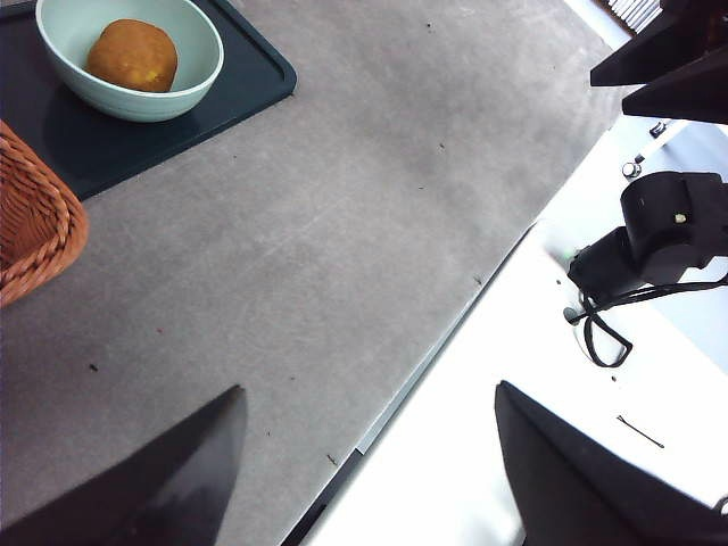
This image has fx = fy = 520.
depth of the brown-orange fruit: 36.4 centimetres
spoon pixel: spoon not visible
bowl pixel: <172, 101>
